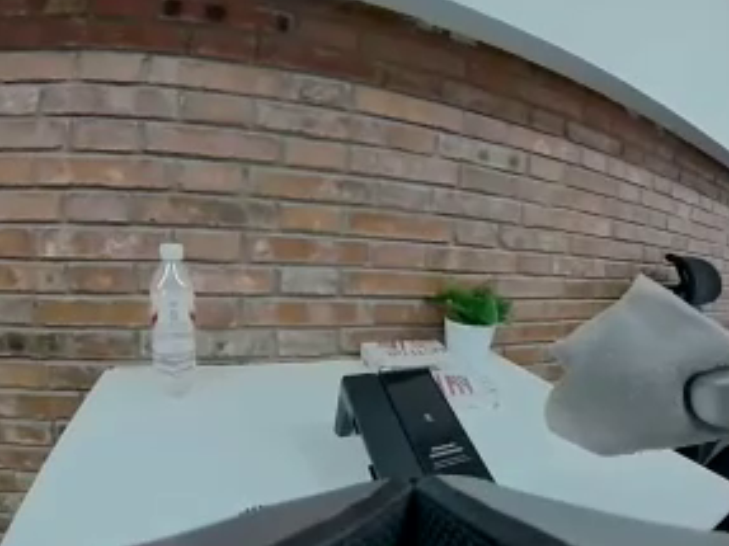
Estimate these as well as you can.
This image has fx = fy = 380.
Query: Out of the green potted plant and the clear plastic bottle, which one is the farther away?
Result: green potted plant
